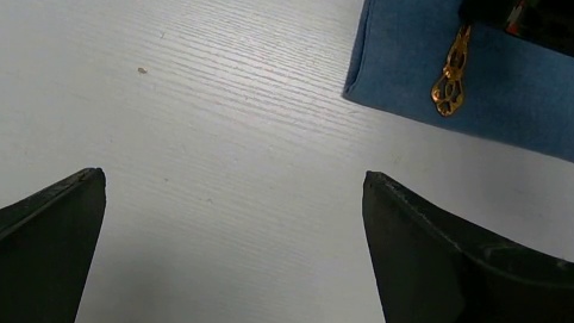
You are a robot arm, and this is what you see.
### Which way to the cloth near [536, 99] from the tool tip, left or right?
Right

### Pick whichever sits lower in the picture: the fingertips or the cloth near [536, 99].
The fingertips

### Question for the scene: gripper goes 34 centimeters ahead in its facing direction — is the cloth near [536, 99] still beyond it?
Nope

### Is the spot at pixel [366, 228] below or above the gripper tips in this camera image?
Below

